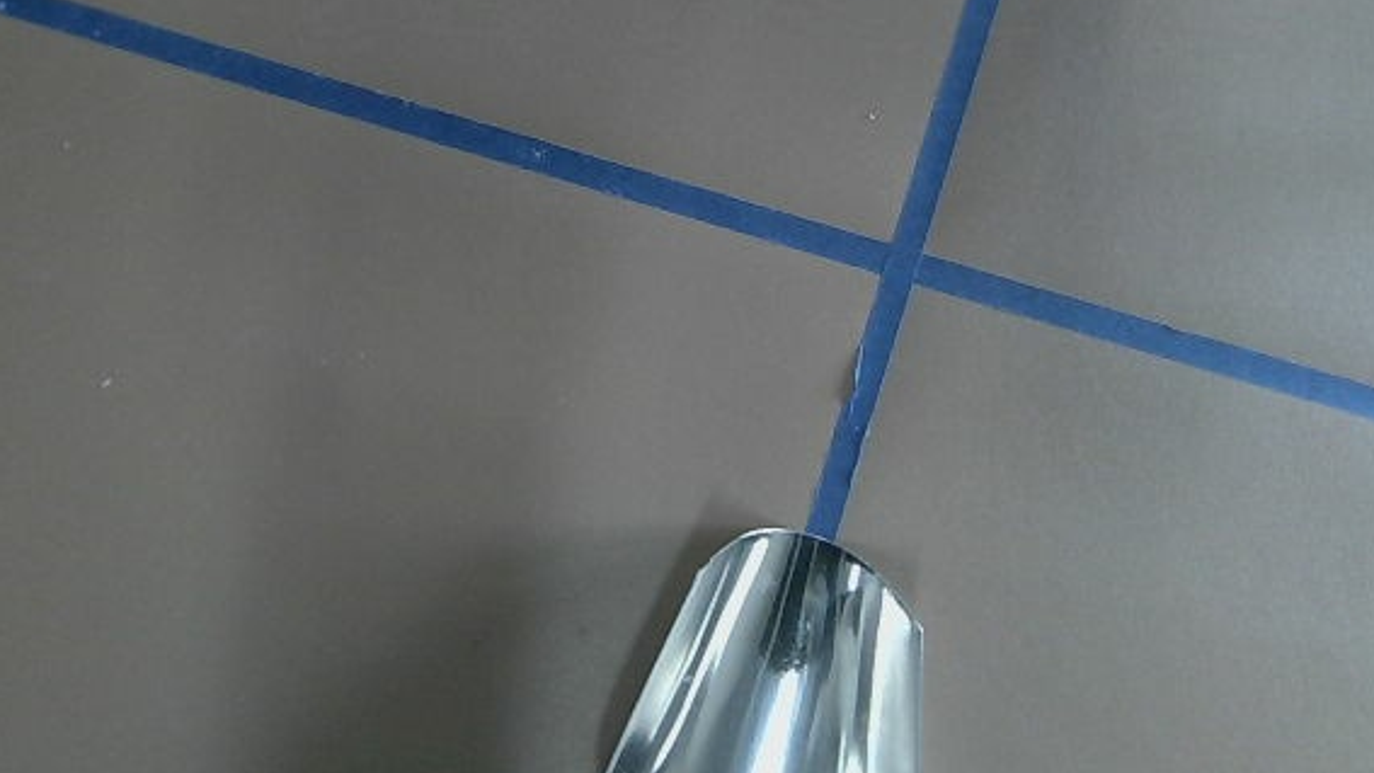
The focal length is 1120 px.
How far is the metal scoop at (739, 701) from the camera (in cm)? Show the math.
Actual span ≈ 8.5 cm
Endpoints: (638, 701), (919, 701)
Span in pixels = 919 - 638 = 281 px
Distance = focal length * actual span / span in pixels = 1120 * 8.5 / 281 = 33.9 cm
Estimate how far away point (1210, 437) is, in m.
0.352
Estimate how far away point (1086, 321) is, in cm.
35.0
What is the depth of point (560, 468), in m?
0.347
